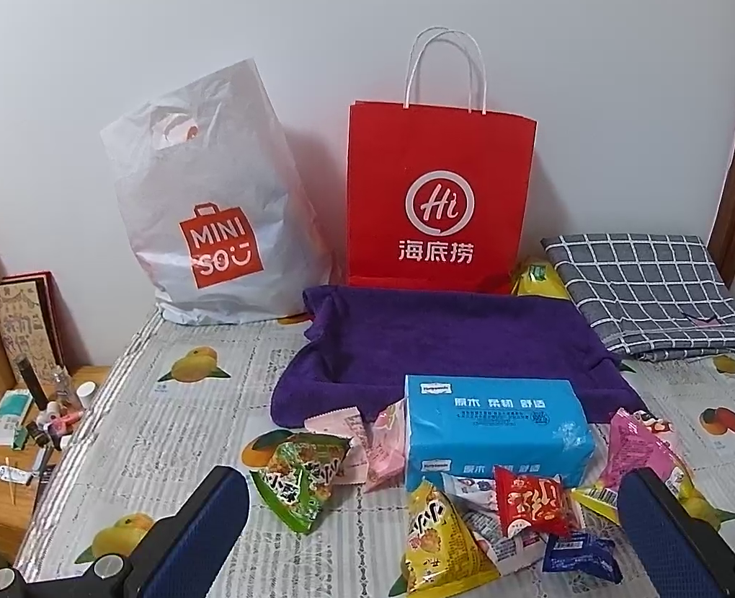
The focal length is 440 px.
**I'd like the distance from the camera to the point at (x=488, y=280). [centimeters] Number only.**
57.5

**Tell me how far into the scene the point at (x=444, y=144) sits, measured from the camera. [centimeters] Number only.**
49.4

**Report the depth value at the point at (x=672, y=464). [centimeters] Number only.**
27.3

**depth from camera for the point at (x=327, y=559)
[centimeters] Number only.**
27.8

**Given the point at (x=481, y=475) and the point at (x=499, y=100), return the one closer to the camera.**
point at (x=481, y=475)

